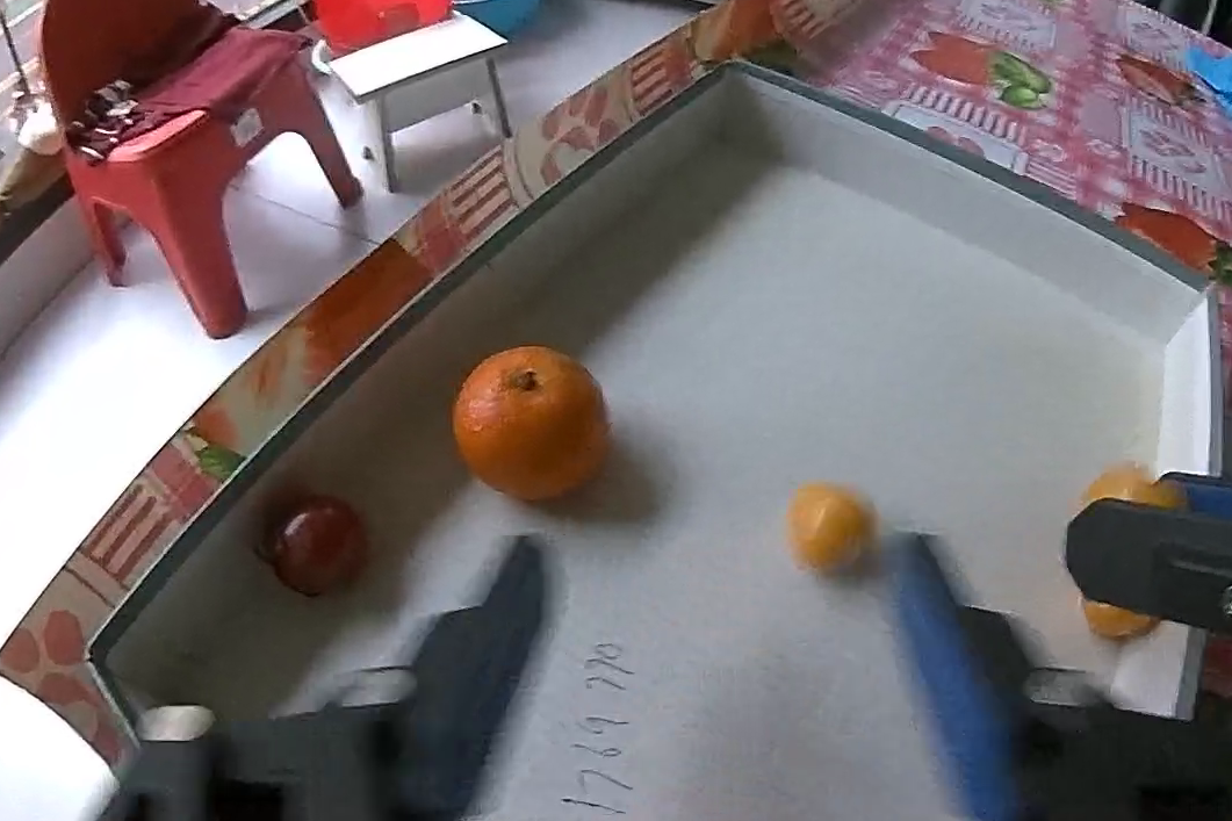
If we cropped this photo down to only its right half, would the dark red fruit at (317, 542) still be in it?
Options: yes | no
no
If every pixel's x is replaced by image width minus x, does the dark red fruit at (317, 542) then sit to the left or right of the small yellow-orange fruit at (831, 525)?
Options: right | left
right
